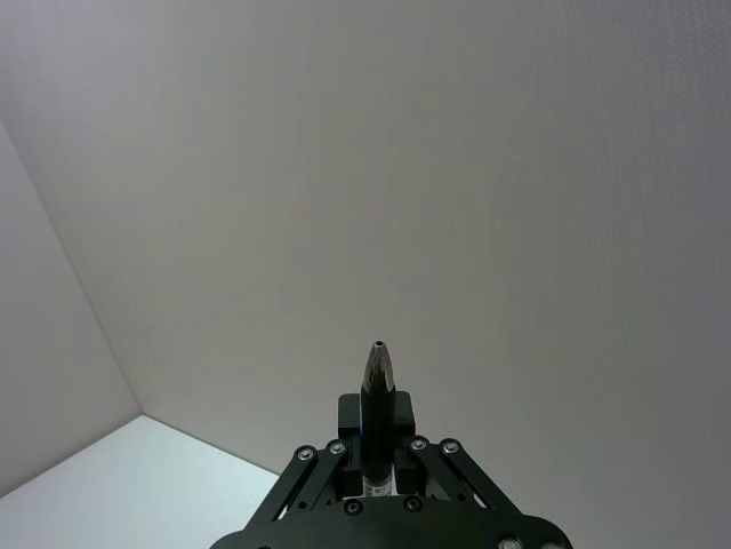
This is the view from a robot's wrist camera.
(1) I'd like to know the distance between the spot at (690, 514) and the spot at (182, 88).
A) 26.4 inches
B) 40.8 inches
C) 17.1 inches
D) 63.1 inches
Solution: C
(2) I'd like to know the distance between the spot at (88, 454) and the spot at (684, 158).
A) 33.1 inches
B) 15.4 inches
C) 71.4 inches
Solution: A
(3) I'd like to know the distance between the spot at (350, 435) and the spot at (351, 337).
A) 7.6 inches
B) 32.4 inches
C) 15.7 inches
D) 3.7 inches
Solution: A
